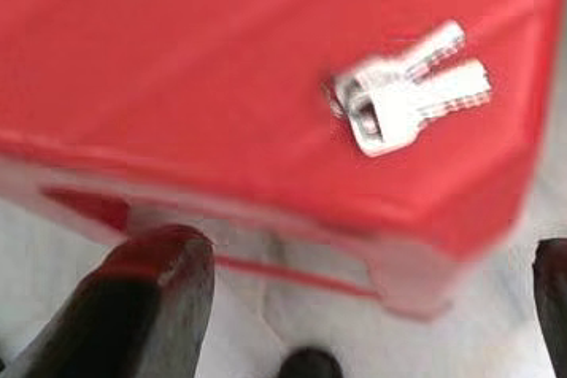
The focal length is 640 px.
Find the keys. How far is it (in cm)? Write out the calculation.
Pixel: (408, 94)
Edge pixels: (350, 122), (475, 59)
Size in pixels = √((475 − 350)² + (122 − 59)²) = 140 px
Real size ≈ 5.3 cm
Distance from the camera = focal length × real size ÷ size in pixels = 640 × 5.3 ÷ 140 = 24.2 cm
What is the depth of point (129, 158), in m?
0.24
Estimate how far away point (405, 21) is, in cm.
24.0
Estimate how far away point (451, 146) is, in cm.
23.7
